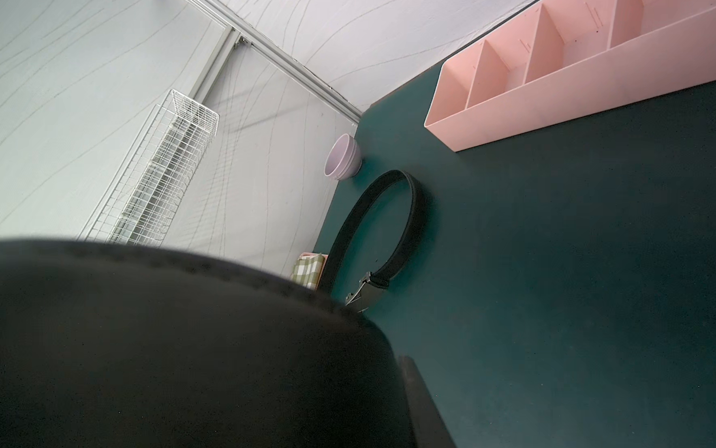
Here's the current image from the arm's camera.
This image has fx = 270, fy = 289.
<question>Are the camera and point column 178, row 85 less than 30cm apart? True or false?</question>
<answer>false</answer>
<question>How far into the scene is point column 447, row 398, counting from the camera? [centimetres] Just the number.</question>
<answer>29.4</answer>
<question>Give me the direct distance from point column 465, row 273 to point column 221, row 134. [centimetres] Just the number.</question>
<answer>64.8</answer>
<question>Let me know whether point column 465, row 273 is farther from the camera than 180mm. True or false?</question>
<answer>true</answer>
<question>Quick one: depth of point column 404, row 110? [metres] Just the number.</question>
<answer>0.632</answer>
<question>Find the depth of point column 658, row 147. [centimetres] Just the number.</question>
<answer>23.1</answer>
